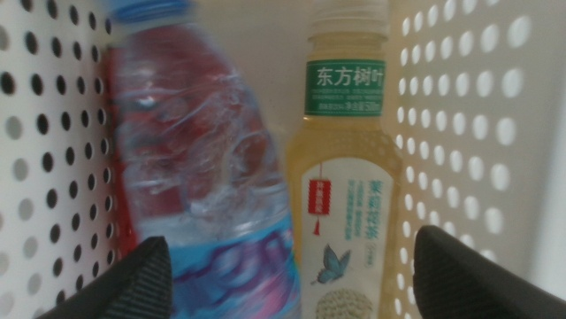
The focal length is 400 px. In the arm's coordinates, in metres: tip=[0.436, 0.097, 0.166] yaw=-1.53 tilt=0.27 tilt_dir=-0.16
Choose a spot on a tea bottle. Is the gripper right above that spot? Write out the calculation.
Tea bottle: at (344, 185)
Going straight down, the gripper lands at: (285, 213)
Error right in the picture ≈ 0.028 m
Error up in the picture ≈ 0.012 m
Picture right, in the arm's axes = (cos(yaw), sin(yaw)) = (cos(-1.53), sin(-1.53)) = (0.041, -0.999)
Picture up, in the arm's axes = (-sin(yaw), cos(yaw)) = (0.999, 0.041)
Move = error right · picture right + error up · picture up = 0.028 · (0.041, -0.999) + 0.012 · (0.999, 0.041) = (0.013, -0.027) m
New position = tip + move = (0.436, 0.097) + (0.013, -0.027) = (0.449, 0.070) m
Length of the move = √(0.013² + (-0.027)²) = 0.030 m
Lined up (within 0.02 m)? 0.030 ≥ 0.02, so no
